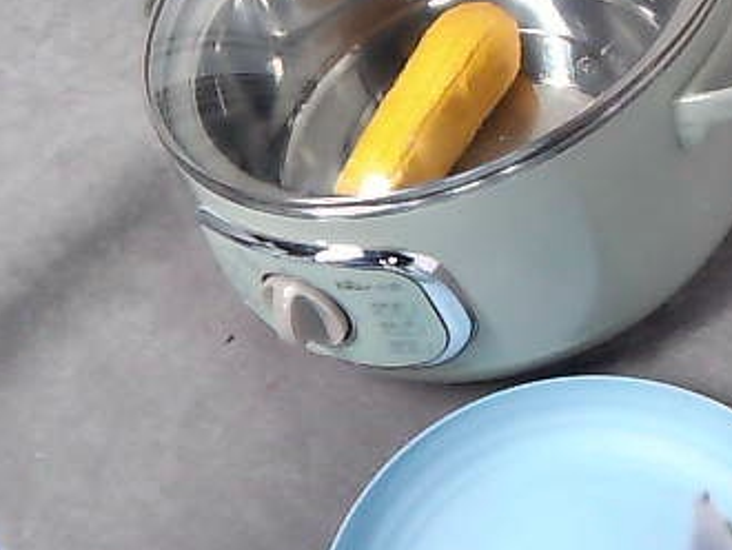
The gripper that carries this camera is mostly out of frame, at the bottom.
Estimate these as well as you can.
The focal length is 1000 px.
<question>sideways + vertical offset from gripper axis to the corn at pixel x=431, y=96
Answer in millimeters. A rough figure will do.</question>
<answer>right by 34 mm, up by 20 mm</answer>
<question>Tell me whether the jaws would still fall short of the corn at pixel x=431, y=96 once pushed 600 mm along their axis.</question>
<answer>no</answer>
